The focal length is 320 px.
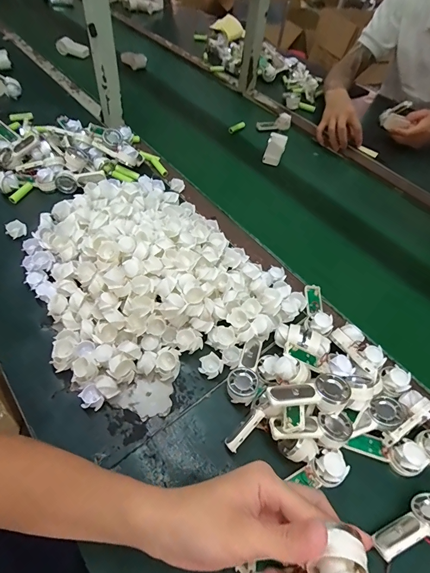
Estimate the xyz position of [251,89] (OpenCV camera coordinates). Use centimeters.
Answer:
(10.9, -59.6, 98.0)

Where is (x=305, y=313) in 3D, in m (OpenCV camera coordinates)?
(0.142, 0.043, 0.508)

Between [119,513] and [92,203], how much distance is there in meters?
0.458

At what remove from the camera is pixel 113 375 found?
0.413 metres

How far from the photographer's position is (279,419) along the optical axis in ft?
1.231

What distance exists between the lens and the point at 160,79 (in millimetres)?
1104

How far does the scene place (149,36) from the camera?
1198 millimetres

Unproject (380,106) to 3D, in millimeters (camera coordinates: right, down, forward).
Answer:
(541, -587, 1058)

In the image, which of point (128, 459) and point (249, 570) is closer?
point (249, 570)

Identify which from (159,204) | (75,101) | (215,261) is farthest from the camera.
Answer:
(75,101)

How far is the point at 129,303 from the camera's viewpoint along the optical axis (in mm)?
444

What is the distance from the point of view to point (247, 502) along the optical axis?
230 mm

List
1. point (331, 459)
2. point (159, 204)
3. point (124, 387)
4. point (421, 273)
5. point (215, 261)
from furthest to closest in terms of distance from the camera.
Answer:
point (421, 273), point (159, 204), point (215, 261), point (124, 387), point (331, 459)

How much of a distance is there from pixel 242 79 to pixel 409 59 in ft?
1.670

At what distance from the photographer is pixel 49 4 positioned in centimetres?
139.3

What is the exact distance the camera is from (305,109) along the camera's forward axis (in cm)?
92.2

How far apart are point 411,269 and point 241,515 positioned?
0.683 metres

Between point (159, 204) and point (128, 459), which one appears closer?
point (128, 459)

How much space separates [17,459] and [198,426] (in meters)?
0.195

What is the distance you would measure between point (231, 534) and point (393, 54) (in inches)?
50.52

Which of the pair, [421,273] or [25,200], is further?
[421,273]

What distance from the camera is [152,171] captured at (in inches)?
27.60

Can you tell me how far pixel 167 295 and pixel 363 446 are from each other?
310 millimetres
